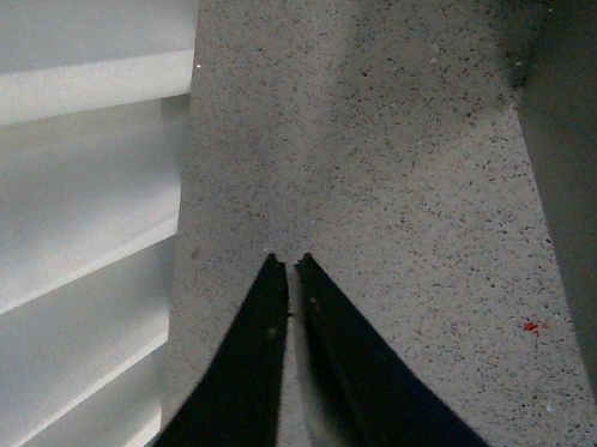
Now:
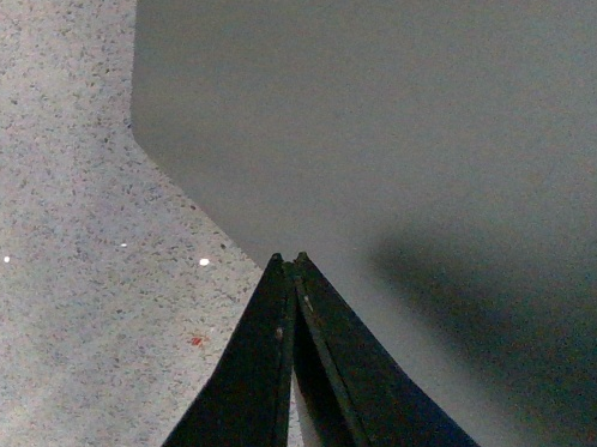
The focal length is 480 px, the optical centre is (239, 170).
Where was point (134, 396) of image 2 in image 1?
[431, 370]
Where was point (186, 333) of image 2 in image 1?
[518, 317]
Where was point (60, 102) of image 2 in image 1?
[419, 77]
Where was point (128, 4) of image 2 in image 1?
out of view
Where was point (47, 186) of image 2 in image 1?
[381, 156]
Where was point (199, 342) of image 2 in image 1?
[534, 328]
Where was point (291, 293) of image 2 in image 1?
on the gripper
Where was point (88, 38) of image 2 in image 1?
[471, 16]
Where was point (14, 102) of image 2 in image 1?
[363, 75]
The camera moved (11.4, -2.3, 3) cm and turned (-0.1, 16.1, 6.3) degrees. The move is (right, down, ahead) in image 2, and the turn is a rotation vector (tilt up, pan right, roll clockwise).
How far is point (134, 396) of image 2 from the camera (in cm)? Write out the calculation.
Match in image 1: (431, 370)
Lens distortion: small
Corrected for the turn = (431, 370) rotated by (0.1, -16.1, -6.3) degrees = (306, 341)
Disparity in x = 306 - 134 = 172 px
Pixels from centre = 306 - 239 = 67 px
Depth = (focal length * move right - pixels from centre * move ahead) / disparity = (480 * 11.4 - 67 * 3) / 172 = (5472 - 201) / 172 = 5271 / 172 = 30.6 cm
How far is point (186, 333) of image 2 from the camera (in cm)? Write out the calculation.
Match in image 1: (518, 317)
Lens distortion: small
Corrected for the turn = (518, 317) rotated by (0.1, -16.1, -6.3) degrees = (372, 279)
Disparity in x = 372 - 186 = 186 px
Pixels from centre = 372 - 239 = 133 px
Depth = (focal length * move right - pixels from centre * move ahead) / disparity = (480 * 11.4 - 133 * 3) / 186 = (5472 - 399) / 186 = 5073 / 186 = 27.3 cm
